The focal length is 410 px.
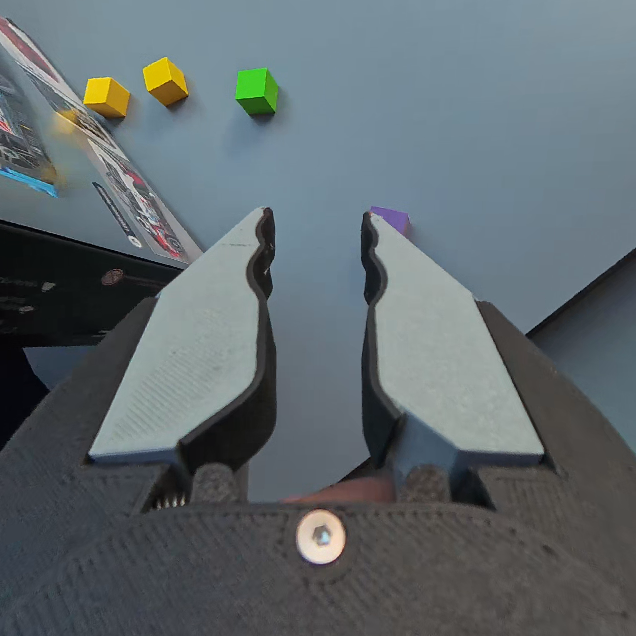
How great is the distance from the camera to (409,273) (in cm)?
10.3

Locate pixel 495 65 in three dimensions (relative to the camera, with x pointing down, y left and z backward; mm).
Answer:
(-185, -130, -269)

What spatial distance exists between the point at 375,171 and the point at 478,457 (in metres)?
0.262

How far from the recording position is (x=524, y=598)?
0.050m

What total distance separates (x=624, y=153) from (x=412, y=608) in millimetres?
305

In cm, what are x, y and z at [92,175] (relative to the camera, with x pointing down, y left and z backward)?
(-9.0, 13.8, -24.1)

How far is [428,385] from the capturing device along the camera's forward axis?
0.077 m

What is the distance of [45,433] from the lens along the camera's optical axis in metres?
0.069

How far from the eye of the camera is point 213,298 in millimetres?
95

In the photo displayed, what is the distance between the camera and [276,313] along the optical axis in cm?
31.1

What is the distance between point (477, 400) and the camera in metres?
0.074

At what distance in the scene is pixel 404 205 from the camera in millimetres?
286

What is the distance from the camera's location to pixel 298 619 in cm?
4.9

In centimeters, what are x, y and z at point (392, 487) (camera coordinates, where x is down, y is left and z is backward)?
(10.8, -5.1, -29.7)
